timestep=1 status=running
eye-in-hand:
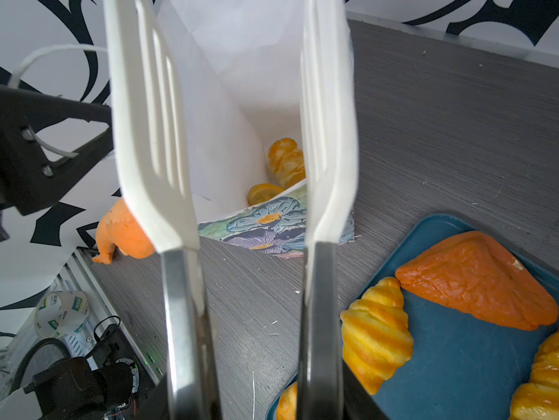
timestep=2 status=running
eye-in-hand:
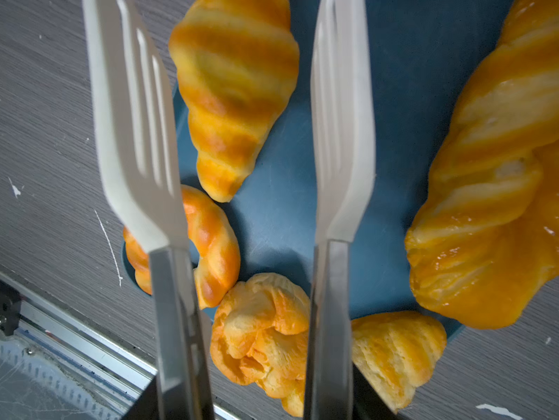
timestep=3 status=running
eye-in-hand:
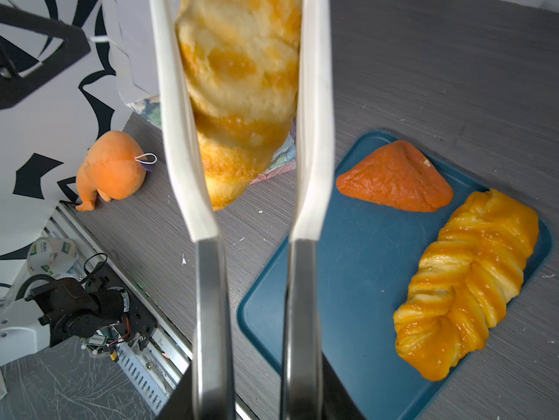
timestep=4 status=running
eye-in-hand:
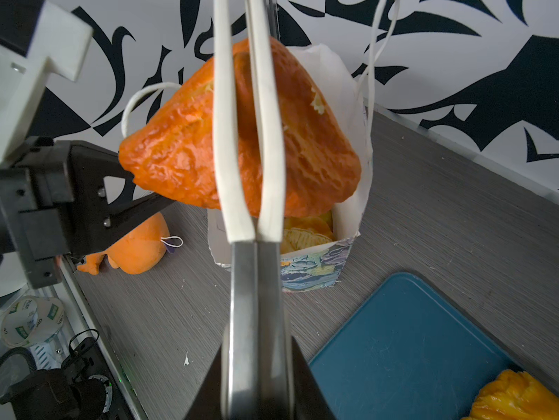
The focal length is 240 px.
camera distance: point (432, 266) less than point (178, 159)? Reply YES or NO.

NO

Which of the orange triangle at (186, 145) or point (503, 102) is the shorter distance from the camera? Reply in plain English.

Of the orange triangle at (186, 145) and point (503, 102), the lower depth value goes to the orange triangle at (186, 145).

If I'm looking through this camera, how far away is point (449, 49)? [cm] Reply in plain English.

From the lens, point (449, 49) is about 41.0 centimeters away.

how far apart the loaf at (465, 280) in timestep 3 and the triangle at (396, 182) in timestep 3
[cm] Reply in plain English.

The distance from the loaf at (465, 280) in timestep 3 to the triangle at (396, 182) in timestep 3 is 13.8 centimeters.

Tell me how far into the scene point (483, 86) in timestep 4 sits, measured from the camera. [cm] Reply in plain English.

Measured from the camera, point (483, 86) in timestep 4 is 41.6 centimeters away.

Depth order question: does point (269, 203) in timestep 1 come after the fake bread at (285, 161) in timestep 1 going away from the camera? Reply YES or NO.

NO

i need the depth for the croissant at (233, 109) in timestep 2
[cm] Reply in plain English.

In camera coordinates, the croissant at (233, 109) in timestep 2 has a depth of 13.8 centimeters.

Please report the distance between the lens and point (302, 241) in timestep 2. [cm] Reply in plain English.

The distance between the lens and point (302, 241) in timestep 2 is 19.3 centimeters.

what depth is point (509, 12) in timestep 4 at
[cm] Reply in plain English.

Seen from the camera, point (509, 12) in timestep 4 lies at a depth of 33.7 centimeters.

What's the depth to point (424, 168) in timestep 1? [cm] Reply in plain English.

Point (424, 168) in timestep 1 sits 36.6 centimeters from the camera.

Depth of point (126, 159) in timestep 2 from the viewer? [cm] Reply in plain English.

Point (126, 159) in timestep 2 sits 5.7 centimeters from the camera.

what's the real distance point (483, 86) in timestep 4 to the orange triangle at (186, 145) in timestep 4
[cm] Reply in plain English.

The actual distance between point (483, 86) in timestep 4 and the orange triangle at (186, 145) in timestep 4 is close to 51.1 centimeters.

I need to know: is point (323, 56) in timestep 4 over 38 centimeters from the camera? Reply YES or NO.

NO

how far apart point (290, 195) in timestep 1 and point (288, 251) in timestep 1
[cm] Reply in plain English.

The segment joining point (290, 195) in timestep 1 and point (288, 251) in timestep 1 has a length of 16.9 centimeters.

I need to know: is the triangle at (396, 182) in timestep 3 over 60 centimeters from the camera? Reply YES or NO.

NO

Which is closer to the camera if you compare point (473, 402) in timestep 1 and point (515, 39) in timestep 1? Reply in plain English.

Between point (473, 402) in timestep 1 and point (515, 39) in timestep 1, the one closer to the camera is point (473, 402) in timestep 1.

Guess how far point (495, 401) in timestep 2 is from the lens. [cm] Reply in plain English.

From the lens, point (495, 401) in timestep 2 is about 21.3 centimeters away.

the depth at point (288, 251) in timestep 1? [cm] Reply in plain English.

From where the picture was taken, point (288, 251) in timestep 1 is about 30.5 centimeters away.

